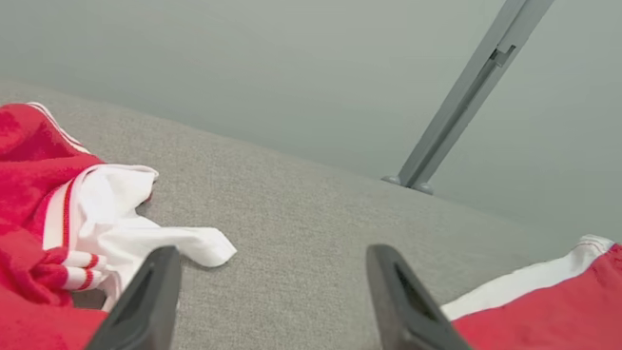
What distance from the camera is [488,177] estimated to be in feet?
2.83

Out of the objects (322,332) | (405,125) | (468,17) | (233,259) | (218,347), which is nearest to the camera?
(218,347)

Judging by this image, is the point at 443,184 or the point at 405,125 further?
the point at 443,184

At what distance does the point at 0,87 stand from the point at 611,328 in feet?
1.70

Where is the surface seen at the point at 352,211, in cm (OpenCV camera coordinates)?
(3.6, 3.3, 40.6)

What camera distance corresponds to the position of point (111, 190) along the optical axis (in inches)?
10.30

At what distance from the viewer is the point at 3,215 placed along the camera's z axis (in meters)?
0.22

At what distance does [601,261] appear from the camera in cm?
40.8

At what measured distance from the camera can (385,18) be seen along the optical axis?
2.230 ft

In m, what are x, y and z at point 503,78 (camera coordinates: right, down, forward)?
(0.300, -0.149, 0.761)

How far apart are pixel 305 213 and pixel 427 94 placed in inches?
17.74

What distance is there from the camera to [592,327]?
0.33m

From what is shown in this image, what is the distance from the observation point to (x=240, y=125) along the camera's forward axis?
2.396ft

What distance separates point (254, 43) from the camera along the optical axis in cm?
66.8

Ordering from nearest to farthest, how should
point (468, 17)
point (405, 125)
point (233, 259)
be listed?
point (233, 259) → point (468, 17) → point (405, 125)

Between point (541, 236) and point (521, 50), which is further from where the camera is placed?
point (521, 50)

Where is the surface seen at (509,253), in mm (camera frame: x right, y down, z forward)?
(194, 78, 459)

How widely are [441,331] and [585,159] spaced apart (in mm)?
922

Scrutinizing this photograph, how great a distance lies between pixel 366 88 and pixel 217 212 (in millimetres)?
460

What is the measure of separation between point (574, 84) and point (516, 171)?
0.17 m

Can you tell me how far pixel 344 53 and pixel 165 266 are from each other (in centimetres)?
63.7

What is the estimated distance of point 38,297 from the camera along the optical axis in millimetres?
171

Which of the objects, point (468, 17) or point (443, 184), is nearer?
point (468, 17)
